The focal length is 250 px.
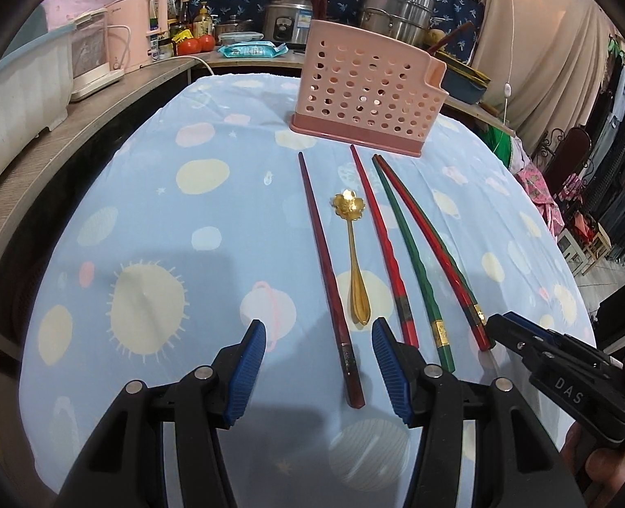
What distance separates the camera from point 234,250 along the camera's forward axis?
172mm

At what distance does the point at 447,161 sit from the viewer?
0.32 m

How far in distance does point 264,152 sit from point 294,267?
14.3 centimetres

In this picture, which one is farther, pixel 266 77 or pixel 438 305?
pixel 266 77

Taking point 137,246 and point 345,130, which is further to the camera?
point 345,130

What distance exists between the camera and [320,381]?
0.13 m

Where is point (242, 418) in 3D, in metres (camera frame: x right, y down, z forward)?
(-0.038, 0.087, 0.109)

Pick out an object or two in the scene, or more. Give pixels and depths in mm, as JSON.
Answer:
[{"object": "dark red chopstick", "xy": [329, 278], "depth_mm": 171}, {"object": "pink holder", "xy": [366, 86], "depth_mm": 237}, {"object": "gold spoon", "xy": [352, 254], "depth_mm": 187}, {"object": "worktop", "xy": [154, 205], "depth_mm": 184}]

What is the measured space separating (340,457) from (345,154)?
0.921ft

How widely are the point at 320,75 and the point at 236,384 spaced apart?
0.972 feet

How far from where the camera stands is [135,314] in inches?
5.10

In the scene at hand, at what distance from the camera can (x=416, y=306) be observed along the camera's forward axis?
168mm

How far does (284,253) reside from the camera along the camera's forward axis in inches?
7.02

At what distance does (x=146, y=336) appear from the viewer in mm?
124

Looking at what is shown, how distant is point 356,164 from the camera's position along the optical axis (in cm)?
26.1

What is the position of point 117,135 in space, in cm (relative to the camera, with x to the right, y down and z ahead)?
(-29.8, -18.2, 26.5)

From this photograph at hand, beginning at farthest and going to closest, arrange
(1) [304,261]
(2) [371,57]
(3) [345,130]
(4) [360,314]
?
1. (3) [345,130]
2. (2) [371,57]
3. (1) [304,261]
4. (4) [360,314]

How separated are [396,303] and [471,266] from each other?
0.327 ft
